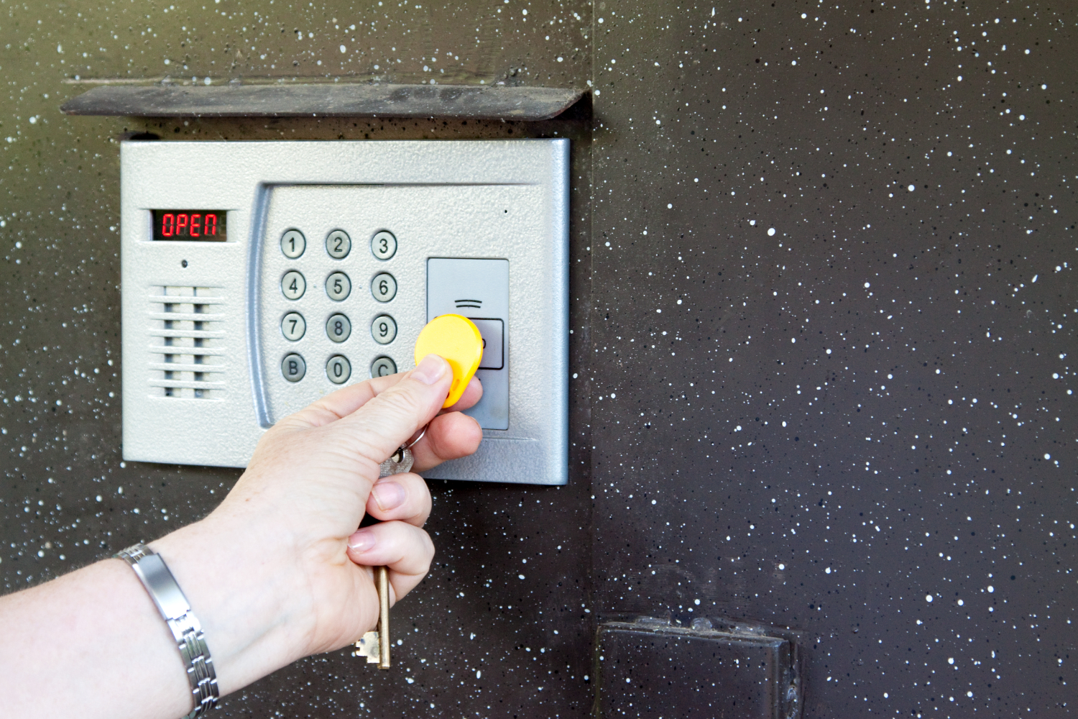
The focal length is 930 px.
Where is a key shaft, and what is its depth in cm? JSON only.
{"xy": [383, 615], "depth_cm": 37.8}
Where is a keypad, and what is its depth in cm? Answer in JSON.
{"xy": [336, 295], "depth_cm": 44.5}
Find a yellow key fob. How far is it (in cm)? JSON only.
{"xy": [452, 349], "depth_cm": 40.8}
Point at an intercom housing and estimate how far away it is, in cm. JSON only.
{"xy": [341, 288], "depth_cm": 44.4}
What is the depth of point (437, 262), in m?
0.433
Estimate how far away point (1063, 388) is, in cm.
39.2
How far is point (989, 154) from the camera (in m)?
0.393
